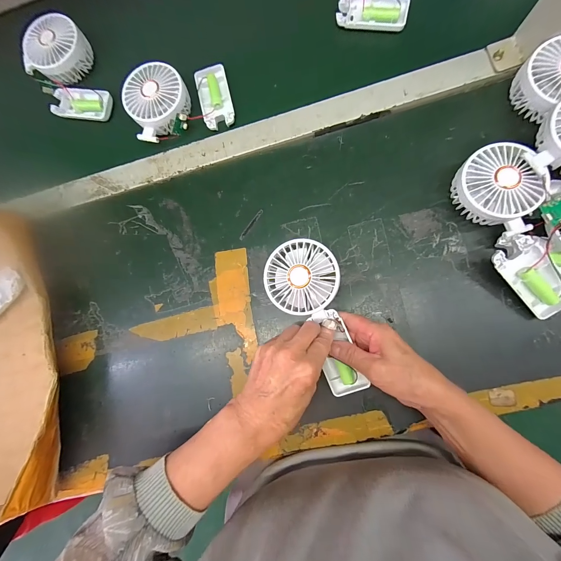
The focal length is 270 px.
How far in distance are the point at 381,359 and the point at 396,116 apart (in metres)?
0.32

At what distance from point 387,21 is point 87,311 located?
0.58m

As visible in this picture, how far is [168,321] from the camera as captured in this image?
367 millimetres

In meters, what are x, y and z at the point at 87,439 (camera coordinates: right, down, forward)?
(-0.262, 0.215, 0.360)

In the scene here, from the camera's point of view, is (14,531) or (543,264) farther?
(14,531)

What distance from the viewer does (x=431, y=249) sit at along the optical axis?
13.21 inches

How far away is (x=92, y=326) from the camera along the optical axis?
14.79 inches

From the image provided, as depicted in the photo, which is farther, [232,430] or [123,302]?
[123,302]

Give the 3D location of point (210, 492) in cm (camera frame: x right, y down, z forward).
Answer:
(-6.2, 18.6, 23.3)

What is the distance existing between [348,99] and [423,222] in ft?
0.64

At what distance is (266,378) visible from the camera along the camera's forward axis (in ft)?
0.81

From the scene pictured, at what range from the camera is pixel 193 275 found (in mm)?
370

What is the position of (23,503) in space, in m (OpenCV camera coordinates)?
(-0.286, 0.248, 0.295)

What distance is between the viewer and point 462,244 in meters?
0.33

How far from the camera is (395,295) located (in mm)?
334

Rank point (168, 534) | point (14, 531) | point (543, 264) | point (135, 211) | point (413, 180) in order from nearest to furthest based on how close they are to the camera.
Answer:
1. point (168, 534)
2. point (543, 264)
3. point (413, 180)
4. point (135, 211)
5. point (14, 531)

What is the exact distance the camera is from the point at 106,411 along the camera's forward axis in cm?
36.6

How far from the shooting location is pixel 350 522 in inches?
8.33

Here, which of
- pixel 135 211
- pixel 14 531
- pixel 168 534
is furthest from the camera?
pixel 14 531

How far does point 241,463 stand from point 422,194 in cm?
37.1

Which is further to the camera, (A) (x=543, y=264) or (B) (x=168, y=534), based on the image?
(A) (x=543, y=264)

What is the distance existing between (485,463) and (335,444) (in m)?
0.14

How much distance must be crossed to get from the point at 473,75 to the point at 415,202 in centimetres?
17.9
